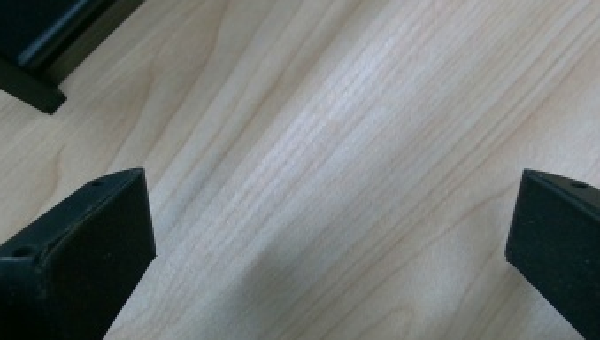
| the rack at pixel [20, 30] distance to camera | 15.6 cm |
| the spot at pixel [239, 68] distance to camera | 14.4 cm |
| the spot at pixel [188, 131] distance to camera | 14.0 cm |
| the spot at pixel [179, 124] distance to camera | 14.2 cm |
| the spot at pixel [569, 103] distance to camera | 11.4 cm |
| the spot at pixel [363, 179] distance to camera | 12.0 cm |
